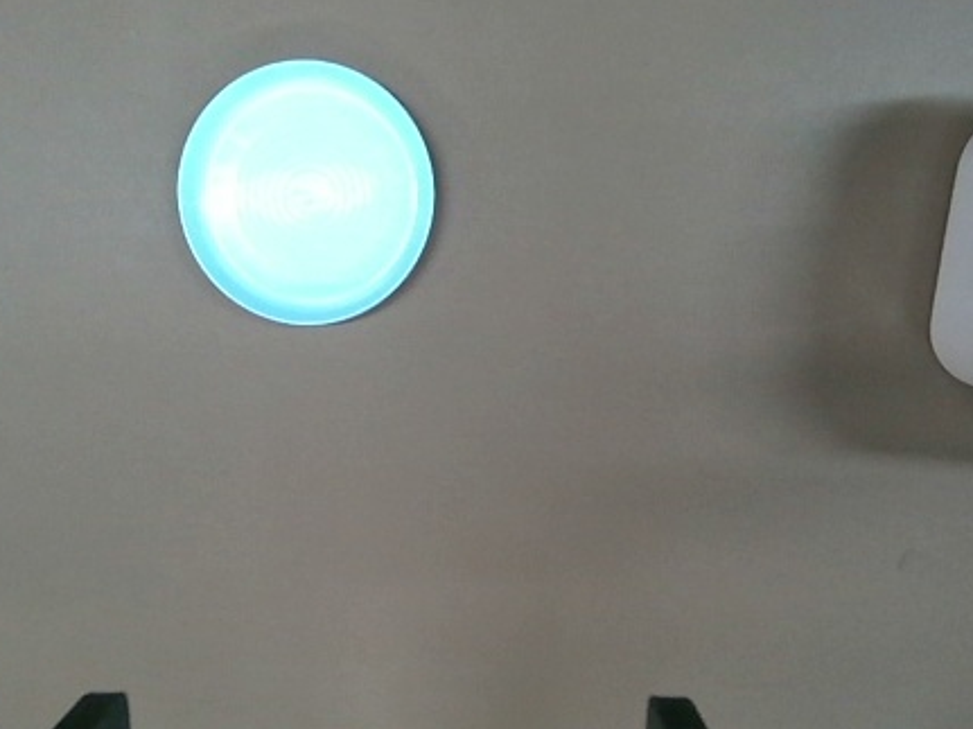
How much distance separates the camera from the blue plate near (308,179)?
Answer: Roughly 0.633 metres.
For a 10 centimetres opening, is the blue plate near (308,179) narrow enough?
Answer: No.
